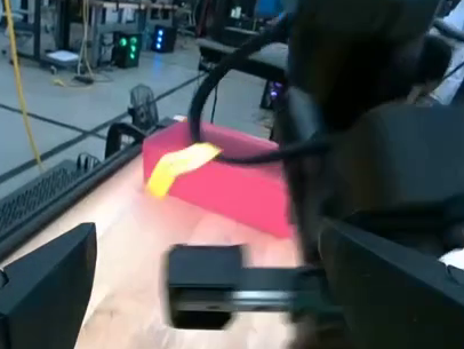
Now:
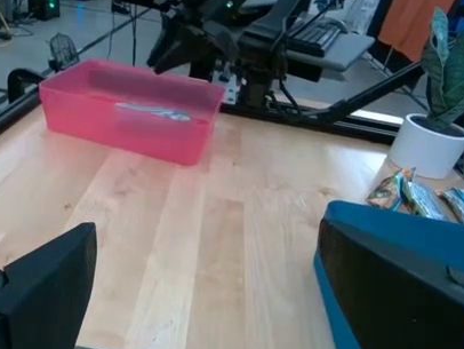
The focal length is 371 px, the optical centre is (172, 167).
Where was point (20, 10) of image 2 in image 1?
[103, 59]
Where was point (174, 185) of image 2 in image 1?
[268, 258]
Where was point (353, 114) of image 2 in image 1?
hidden
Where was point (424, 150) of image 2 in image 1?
out of view
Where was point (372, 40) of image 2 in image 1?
out of view
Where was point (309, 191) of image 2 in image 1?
hidden
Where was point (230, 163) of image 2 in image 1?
hidden
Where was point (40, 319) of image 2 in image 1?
on the gripper
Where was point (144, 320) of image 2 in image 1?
out of view
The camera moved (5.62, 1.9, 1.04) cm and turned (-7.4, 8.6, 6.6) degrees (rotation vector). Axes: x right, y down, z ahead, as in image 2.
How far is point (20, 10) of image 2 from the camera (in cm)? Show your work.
Same point in image 1: (103, 59)
Lens distortion: small
With the camera's turn undone = (103, 59) rotated by (7.4, -8.6, -6.6) degrees = (22, 12)
Disparity in x = 22 - 20 = 2 px, too small to triangulate
Estimated depth ≈ 479.3 cm
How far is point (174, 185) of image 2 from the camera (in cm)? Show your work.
Same point in image 1: (268, 258)
Lens distortion: small
With the camera's turn undone = (268, 258) rotated by (7.4, -8.6, -6.6) degrees = (216, 199)
Disparity in x = 216 - 174 = 42 px
Pixels from centre = 216 - 172 = 44 px
Depth = (focal length · move right - pixels from centre · move ahead) / disparity = (371 · 5.62 - 44 · 1.04) / 42 = (2085.02 - 45.76) / 42 = 2039.26 / 42 = 48.6 cm
